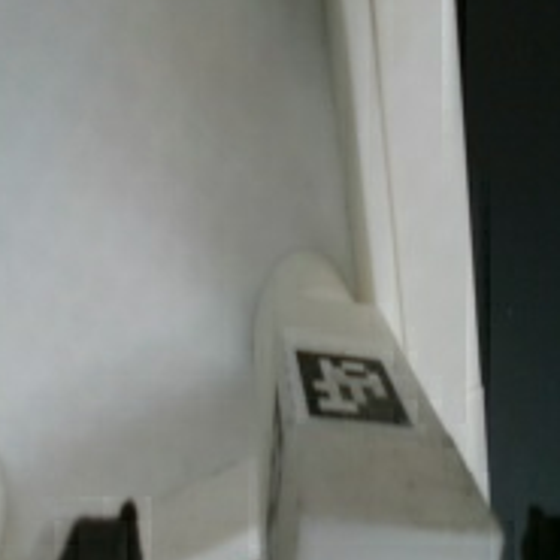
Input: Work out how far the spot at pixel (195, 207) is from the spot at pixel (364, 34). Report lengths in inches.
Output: About 2.3 in.
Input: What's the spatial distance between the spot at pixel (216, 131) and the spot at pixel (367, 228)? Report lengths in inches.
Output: About 1.9 in.
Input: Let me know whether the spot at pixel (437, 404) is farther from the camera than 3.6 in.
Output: Yep.
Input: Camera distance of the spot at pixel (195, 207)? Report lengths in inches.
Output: About 5.8 in.
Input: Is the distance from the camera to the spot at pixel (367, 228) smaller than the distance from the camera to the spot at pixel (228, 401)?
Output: Yep.
